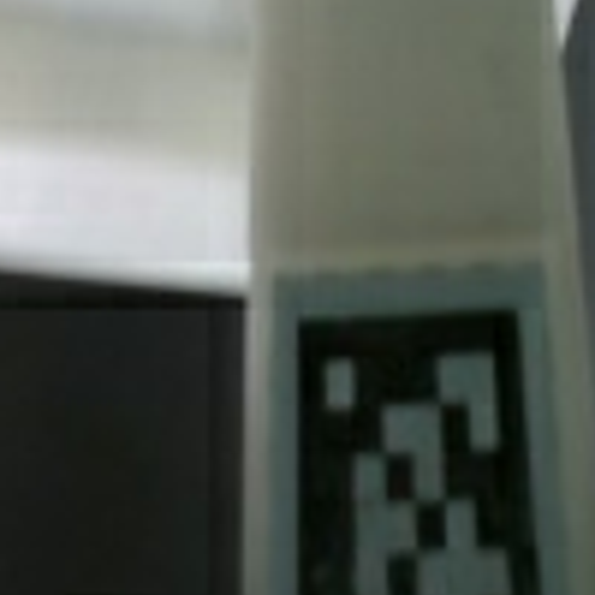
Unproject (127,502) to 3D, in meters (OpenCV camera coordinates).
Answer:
(-0.063, 0.043, 0.360)

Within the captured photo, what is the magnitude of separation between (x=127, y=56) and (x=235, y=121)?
0.03 metres

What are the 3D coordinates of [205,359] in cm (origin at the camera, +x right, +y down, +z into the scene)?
(-3.1, 1.2, 31.6)

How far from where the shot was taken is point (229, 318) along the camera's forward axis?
305 millimetres

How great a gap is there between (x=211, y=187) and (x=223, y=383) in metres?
0.10

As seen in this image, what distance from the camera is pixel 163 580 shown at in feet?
1.28

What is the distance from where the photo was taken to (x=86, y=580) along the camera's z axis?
1.275ft

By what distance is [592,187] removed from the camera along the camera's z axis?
277mm

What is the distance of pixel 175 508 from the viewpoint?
36.2 cm

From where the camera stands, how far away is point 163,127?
224mm

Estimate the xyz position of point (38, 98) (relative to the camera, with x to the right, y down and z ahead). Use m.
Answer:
(-0.060, -0.026, 0.223)

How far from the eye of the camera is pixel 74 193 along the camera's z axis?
229 millimetres

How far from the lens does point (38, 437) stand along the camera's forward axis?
0.34 meters

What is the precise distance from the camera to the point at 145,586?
0.39m
